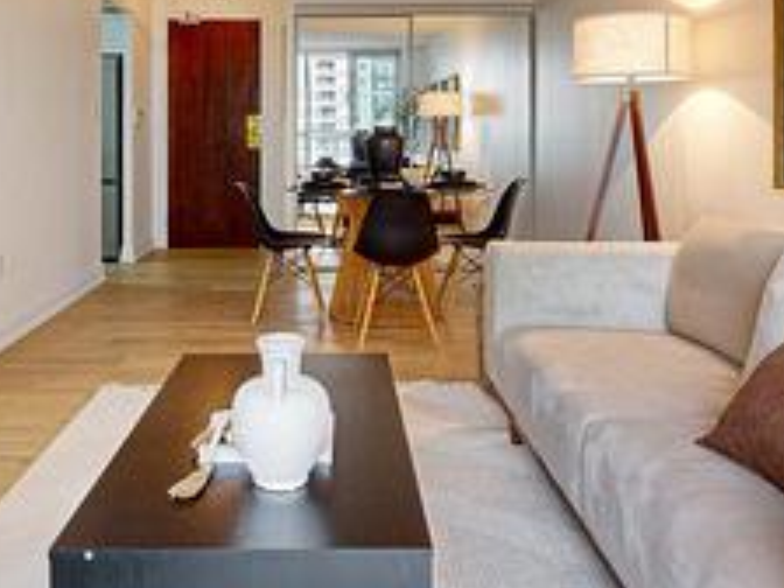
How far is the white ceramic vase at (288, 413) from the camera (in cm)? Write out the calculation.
Edge pixels: (282, 332), (281, 493)
Actual size ≈ 27.5 cm
Apparent size = √((282 - 281)² + (493 - 332)²) = 161 px
Focal length ≈ 940 px
Distance = focal length · actual size / apparent size = 940 · 27.5 / 161 = 160.6 cm
